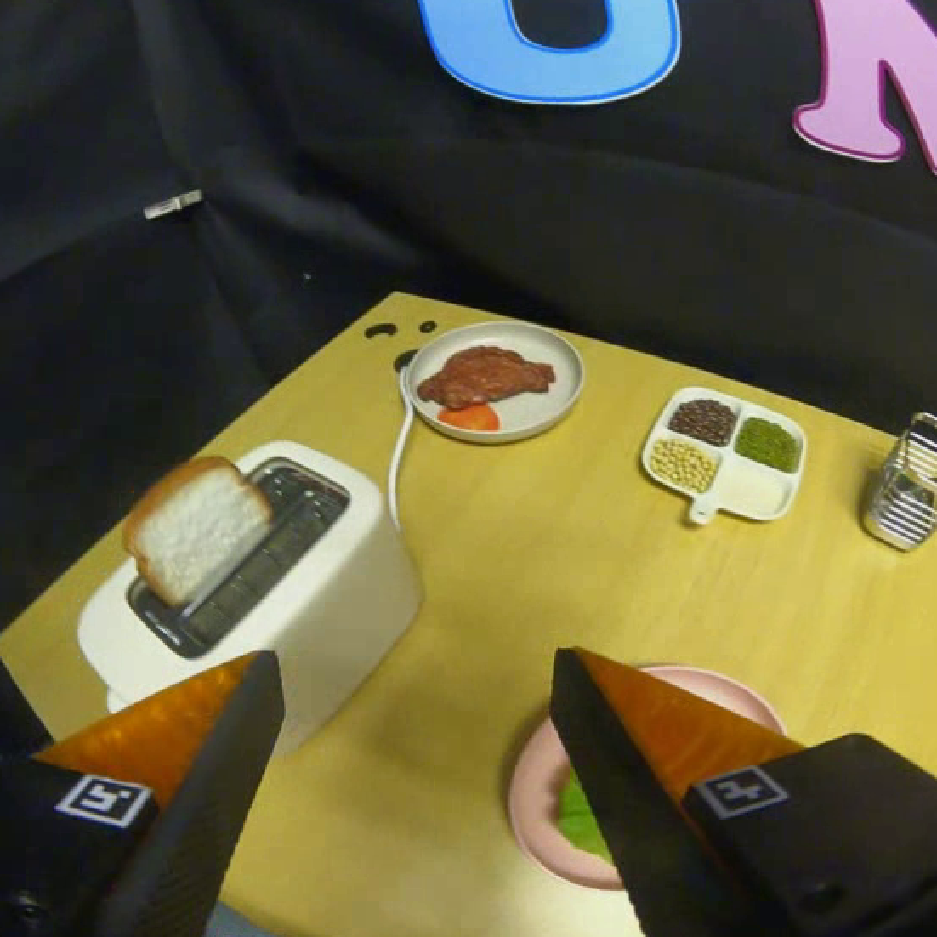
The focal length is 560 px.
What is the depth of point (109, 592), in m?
0.29
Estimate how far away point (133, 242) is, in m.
0.76
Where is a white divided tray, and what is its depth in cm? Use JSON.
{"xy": [755, 490], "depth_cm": 45.6}
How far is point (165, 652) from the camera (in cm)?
26.1
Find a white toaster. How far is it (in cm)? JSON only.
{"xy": [254, 587], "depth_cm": 29.0}
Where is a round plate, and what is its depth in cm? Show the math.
Location: (543, 408)
Edge pixels: (402, 382), (582, 382)
Size in the image = 582 - 402 = 180 px
Physical size ~ 20.7 cm
Distance = focal length * physical size / size in the image = 560 * 20.7 / 180 = 64.4 cm
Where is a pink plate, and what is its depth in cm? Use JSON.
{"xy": [543, 808], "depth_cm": 29.1}
